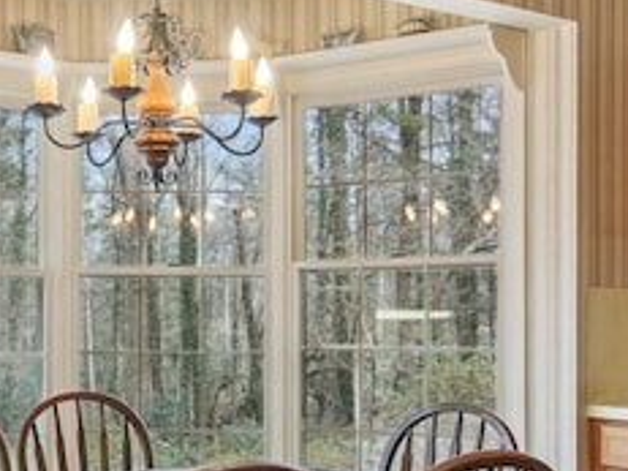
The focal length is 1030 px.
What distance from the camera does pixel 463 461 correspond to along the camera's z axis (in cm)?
179

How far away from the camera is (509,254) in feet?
12.2

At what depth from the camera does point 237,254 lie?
4107mm

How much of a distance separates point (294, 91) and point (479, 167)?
30.3 inches

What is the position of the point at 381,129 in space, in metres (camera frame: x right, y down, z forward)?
(0.24, -0.39, 4.00)

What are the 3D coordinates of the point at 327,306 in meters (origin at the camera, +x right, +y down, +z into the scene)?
(0.04, 0.28, 4.03)

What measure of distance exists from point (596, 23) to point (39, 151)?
2.04 metres

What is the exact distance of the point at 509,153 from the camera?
12.3 feet

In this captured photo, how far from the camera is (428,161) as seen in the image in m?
3.92

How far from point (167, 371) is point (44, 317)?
1.74 feet

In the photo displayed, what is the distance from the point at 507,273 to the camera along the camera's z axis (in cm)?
373

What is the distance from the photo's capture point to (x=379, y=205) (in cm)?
398

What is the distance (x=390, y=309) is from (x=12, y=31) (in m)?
1.77

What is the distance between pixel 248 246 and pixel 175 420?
2.45 feet

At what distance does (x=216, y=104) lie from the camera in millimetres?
4122

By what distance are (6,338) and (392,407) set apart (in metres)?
1.47

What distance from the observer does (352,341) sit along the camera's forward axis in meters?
3.98

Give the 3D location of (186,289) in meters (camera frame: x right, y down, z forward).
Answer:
(-0.51, 0.22, 4.06)
